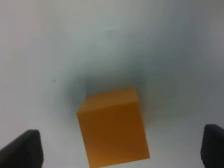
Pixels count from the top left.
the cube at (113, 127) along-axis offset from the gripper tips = 0.008 m.
